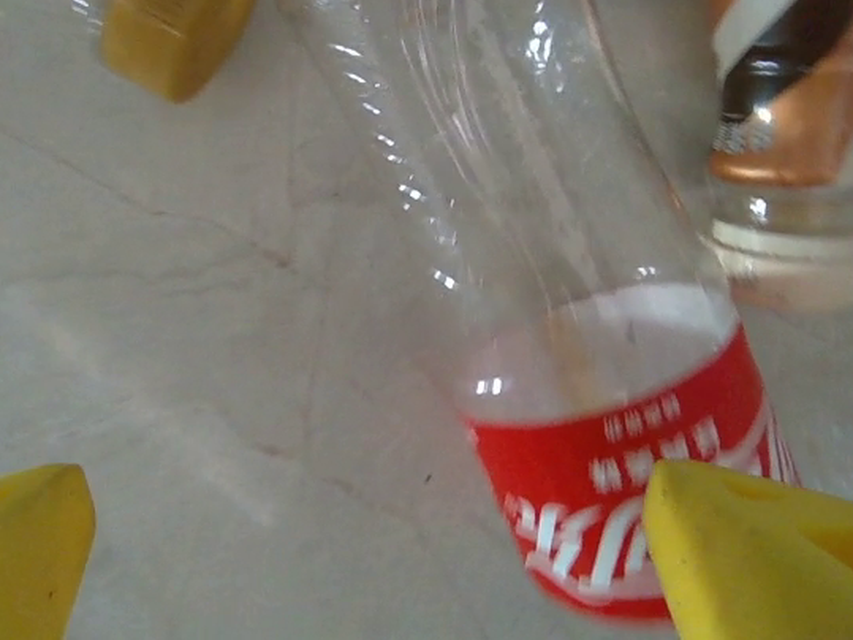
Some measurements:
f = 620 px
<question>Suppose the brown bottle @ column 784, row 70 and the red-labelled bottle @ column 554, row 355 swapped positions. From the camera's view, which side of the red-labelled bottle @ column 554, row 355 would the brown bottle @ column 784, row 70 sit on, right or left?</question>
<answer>left</answer>
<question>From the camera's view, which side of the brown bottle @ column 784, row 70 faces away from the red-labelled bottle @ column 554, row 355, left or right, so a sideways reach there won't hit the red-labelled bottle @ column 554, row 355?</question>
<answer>right</answer>
